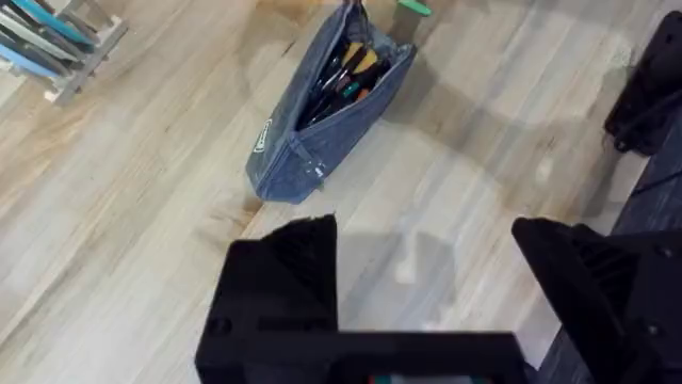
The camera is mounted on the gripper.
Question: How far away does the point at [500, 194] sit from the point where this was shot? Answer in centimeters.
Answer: Approximately 46.4 centimetres

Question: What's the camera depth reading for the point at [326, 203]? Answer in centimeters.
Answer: Approximately 45.2 centimetres

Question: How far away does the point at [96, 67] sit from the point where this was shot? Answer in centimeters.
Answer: Approximately 46.6 centimetres

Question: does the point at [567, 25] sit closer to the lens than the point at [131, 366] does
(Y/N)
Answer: N

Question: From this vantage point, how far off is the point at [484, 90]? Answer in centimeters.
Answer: Approximately 48.7 centimetres

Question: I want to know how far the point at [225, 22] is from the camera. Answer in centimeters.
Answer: Approximately 48.5 centimetres

